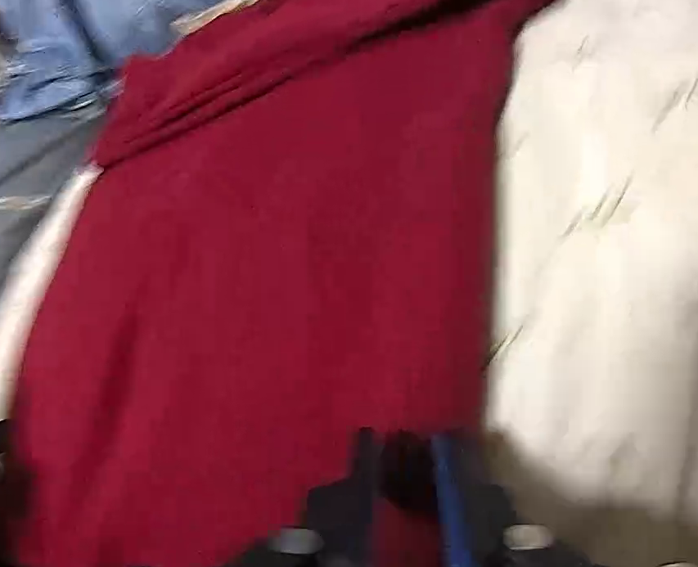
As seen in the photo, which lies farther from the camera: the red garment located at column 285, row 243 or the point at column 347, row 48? The point at column 347, row 48
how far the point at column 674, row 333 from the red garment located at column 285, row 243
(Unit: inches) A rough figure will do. Approx. 6 inches
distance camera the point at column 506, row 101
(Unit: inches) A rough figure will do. Approx. 7 inches
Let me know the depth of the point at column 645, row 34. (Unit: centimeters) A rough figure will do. Approx. 17 centimeters
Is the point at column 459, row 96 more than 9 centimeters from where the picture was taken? Yes
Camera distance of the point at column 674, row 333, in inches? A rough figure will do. Approx. 4 inches
